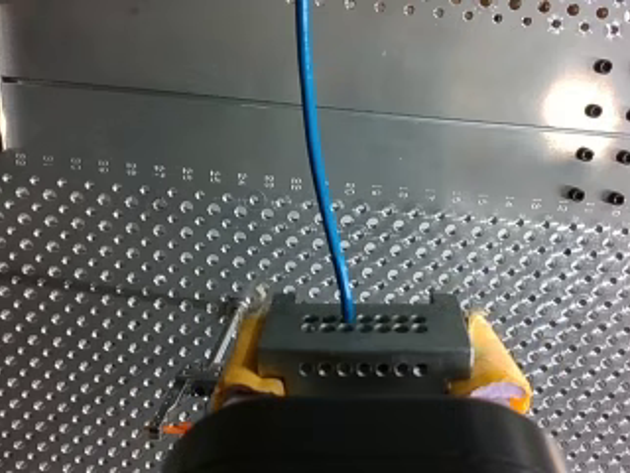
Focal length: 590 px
depth of pixel (512, 343): 468mm
pixel (308, 255) depth: 458mm
sensor-to-pixel (60, 341) distance: 489mm
depth to pixel (573, 345): 465mm
viewer distance to pixel (605, 286): 450mm
pixel (335, 64) range from camera: 414mm
pixel (573, 345)–pixel (512, 343) distance: 49mm
